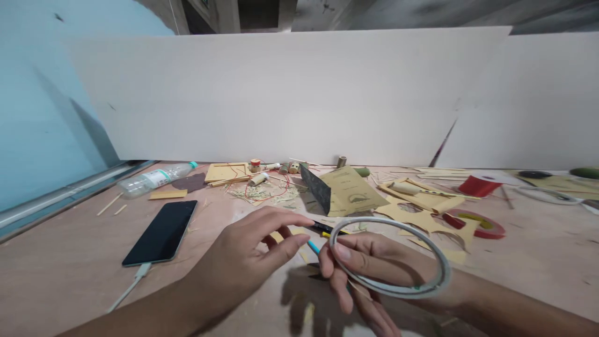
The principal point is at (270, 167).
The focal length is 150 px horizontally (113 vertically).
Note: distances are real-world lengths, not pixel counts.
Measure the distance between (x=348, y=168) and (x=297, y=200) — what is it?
0.214m

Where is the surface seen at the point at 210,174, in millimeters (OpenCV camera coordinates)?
(-200, 33, 493)

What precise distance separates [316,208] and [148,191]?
0.461 m

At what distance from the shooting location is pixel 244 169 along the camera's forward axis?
51.5 cm

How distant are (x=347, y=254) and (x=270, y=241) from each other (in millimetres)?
90

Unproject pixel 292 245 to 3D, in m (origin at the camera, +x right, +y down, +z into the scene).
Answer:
(0.022, 0.107, 0.153)

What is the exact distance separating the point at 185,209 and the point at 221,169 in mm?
216

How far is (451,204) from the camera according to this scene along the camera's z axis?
35.4 cm

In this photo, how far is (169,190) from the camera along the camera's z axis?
16.83 inches

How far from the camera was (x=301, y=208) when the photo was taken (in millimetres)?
349

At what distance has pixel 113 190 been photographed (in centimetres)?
44.0

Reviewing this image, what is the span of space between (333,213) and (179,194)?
0.404 meters

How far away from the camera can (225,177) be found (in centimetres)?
47.2

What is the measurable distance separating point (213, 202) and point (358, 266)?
32.5 centimetres

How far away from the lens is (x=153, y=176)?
1.383 ft

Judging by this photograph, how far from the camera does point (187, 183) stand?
1.515 ft

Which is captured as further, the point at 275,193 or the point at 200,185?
the point at 200,185

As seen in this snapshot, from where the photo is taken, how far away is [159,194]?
1.337ft

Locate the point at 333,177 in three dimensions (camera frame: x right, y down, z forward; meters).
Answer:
(0.192, 0.043, 0.448)
